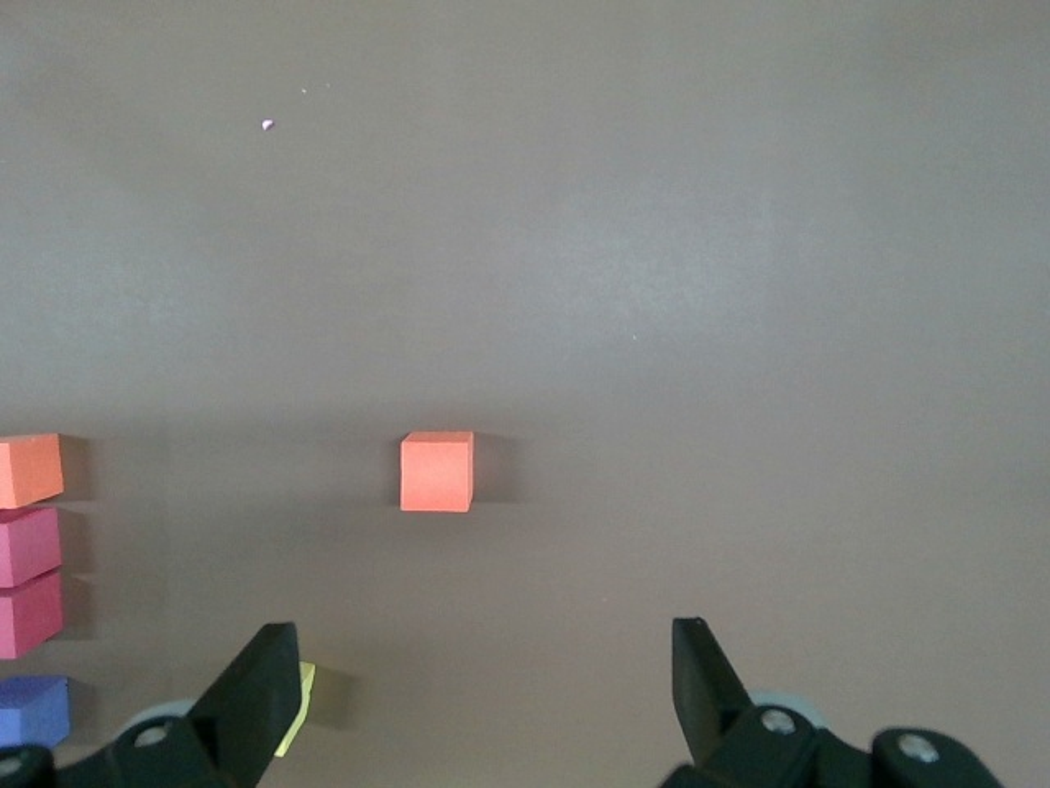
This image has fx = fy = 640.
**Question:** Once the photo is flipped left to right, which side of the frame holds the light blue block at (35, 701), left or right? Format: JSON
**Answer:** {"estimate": "right"}

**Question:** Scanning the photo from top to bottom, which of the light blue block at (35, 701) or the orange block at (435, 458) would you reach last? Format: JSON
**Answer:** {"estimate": "the light blue block"}

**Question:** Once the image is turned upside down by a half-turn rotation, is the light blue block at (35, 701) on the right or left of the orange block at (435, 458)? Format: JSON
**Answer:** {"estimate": "right"}

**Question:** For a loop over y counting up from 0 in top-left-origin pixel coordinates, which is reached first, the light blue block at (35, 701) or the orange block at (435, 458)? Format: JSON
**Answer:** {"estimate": "the orange block"}

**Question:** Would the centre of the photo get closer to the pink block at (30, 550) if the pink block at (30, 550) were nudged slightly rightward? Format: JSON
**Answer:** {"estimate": "yes"}

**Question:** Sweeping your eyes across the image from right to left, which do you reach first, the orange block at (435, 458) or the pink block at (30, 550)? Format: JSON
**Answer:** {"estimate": "the orange block"}

